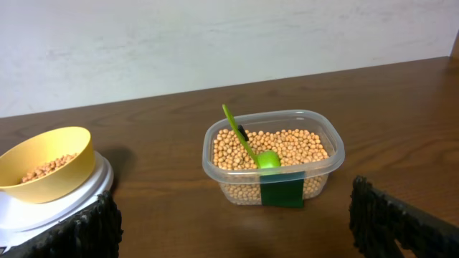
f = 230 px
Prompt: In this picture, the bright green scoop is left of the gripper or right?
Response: Right

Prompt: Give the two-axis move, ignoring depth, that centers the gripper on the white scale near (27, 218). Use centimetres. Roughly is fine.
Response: Left 24 centimetres, down 14 centimetres

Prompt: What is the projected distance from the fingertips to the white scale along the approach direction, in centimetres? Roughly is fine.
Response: 13 centimetres

